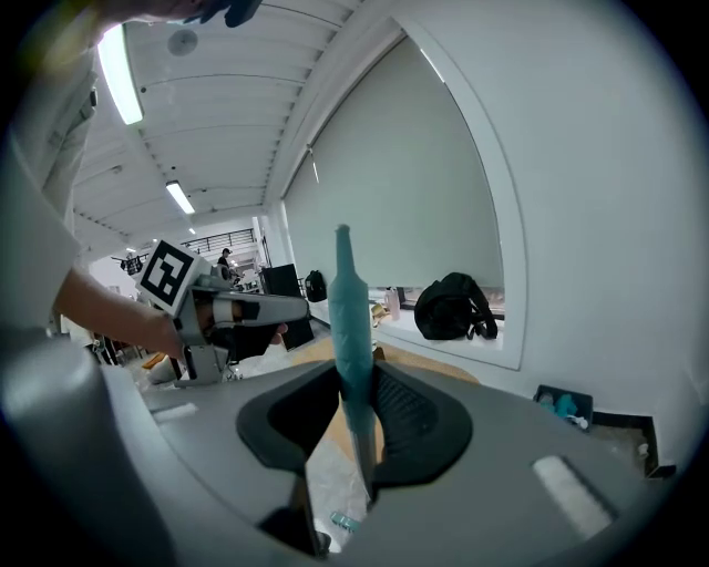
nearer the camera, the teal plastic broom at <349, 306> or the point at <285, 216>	The teal plastic broom at <349, 306>
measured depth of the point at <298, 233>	286.7 cm
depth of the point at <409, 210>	108.2 cm
